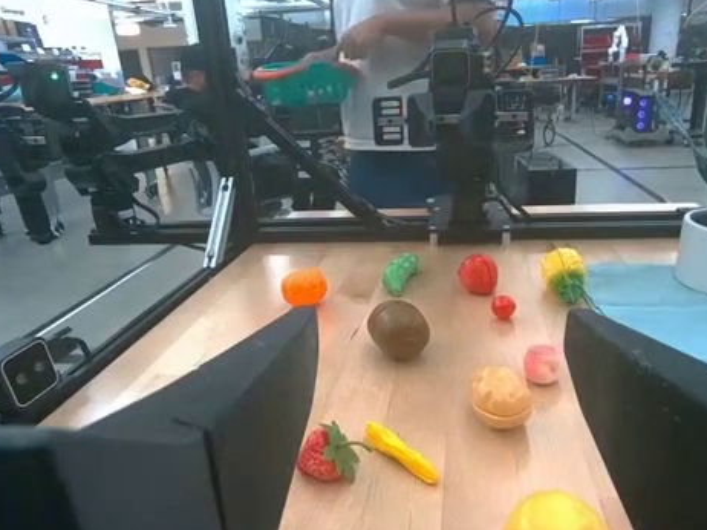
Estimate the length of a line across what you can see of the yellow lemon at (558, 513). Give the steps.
True size ≈ 4.1 cm
Endpoints: (511, 513), (596, 513)
Apparent size = 596 - 511 = 85 px
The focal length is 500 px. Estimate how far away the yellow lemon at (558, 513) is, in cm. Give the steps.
Depth = focal length * true size / apparent size = 500 * 4.1 / 85 = 24.1 cm
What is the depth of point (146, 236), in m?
0.833
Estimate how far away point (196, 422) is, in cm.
6.2
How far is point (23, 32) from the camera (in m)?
3.731
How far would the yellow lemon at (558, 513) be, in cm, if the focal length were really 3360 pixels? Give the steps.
Depth = focal length * true size / apparent size = 3360 * 4.1 / 85 = 162.1 cm
